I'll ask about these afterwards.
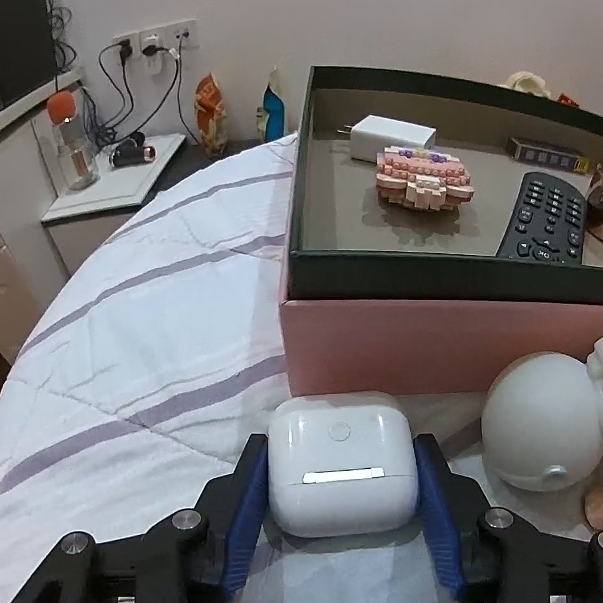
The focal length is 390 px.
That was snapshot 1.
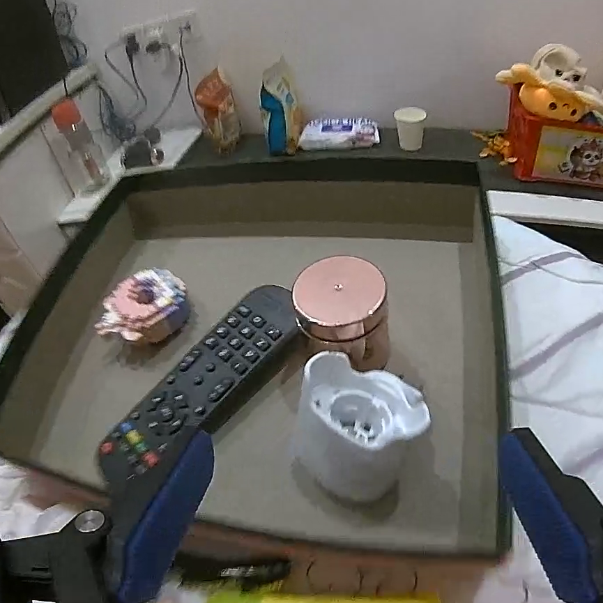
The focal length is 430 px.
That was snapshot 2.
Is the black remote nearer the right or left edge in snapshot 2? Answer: left
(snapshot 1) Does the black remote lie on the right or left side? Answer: right
